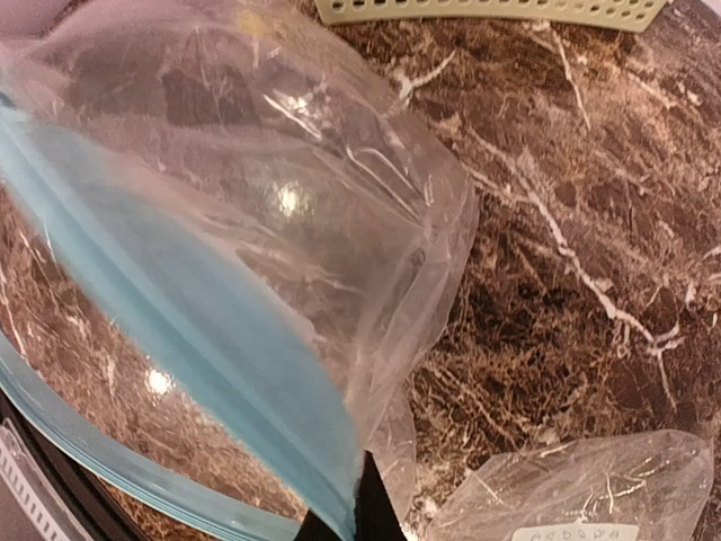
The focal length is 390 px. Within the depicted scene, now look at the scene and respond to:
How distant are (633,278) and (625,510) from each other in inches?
5.91

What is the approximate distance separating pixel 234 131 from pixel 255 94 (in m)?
0.032

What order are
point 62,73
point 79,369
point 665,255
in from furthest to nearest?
point 62,73
point 79,369
point 665,255

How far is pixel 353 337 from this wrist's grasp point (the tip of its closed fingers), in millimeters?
123

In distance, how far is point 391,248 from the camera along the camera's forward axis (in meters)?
0.220

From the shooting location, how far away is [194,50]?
0.879 ft

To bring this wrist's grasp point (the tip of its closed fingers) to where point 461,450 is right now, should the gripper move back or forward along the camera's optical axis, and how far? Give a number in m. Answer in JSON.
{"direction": "forward", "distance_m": 0.104}

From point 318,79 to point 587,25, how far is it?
0.222 meters

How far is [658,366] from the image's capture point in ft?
0.609

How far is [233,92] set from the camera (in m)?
0.254

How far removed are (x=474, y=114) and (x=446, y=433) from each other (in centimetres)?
19.5

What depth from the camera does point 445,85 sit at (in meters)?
0.231

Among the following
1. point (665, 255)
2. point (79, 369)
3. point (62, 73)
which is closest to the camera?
point (665, 255)

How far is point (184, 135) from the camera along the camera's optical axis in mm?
254

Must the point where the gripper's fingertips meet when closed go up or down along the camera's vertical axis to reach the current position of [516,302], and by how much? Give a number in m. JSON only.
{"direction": "up", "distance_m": 0.034}

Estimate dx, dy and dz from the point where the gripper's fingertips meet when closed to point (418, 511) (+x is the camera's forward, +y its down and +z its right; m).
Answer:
(0.101, 0.088, 0.040)

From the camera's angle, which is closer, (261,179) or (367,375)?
(367,375)

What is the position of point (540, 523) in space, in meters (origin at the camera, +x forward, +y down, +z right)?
(0.180, 0.152, 0.115)

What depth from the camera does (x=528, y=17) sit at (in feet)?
0.743

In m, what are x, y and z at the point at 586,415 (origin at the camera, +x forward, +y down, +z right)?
(0.189, 0.085, 0.140)

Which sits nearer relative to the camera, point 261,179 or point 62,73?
point 261,179

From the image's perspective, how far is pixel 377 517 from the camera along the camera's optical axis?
63mm

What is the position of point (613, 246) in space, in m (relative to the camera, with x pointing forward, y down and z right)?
(0.201, -0.016, 0.163)

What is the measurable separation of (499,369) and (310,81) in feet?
0.724

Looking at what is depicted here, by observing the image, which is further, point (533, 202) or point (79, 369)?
point (79, 369)

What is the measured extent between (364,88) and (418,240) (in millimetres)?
110

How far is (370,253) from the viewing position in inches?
8.70
